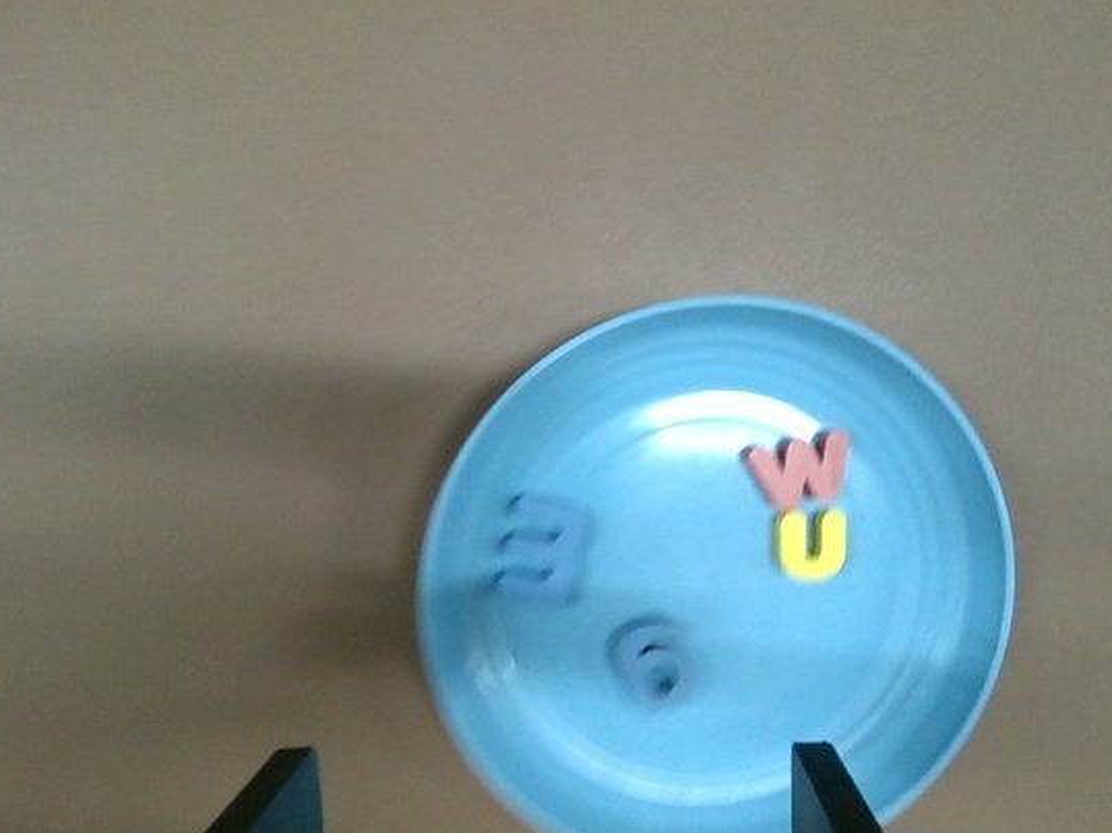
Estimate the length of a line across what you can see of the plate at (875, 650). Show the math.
Actual span: about 19.8 cm
Edge pixels: (445, 719), (987, 453)
Apparent span = sqrt((987 - 445)^2 + (719 - 453)^2) = 604 px
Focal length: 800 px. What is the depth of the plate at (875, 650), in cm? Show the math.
Depth = focal length * actual span / apparent span = 800 * 19.8 / 604 = 26.2 cm
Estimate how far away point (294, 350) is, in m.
0.265
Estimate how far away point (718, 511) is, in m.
0.278
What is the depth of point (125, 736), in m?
0.278
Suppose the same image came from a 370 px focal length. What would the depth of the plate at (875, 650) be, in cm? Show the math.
Depth = focal length * actual span / apparent span = 370 * 19.8 / 604 = 12.1 cm
